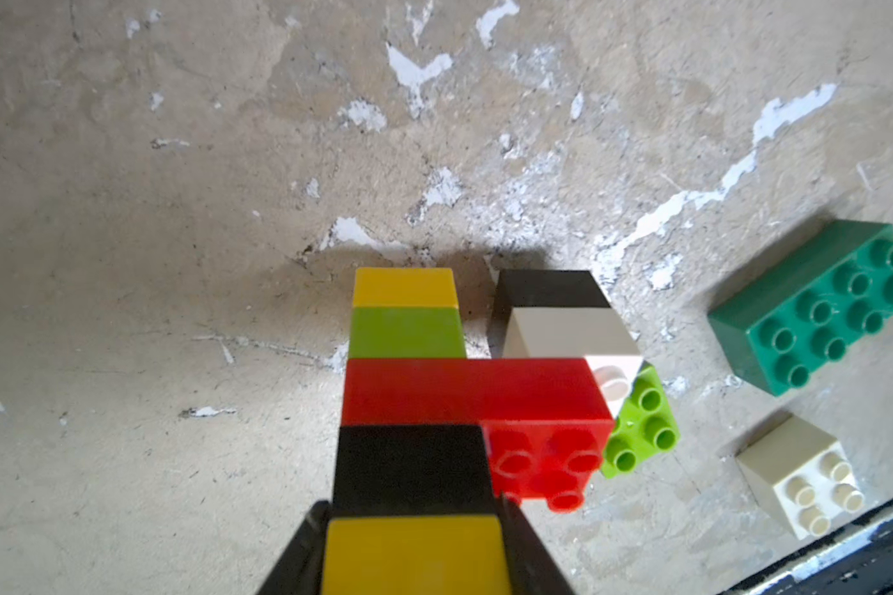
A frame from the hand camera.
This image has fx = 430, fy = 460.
In this image, how far are the gripper's fingertips from the yellow square lego brick at pixel [416, 588]? Answer in a sentence.
It measures 0.024 m.
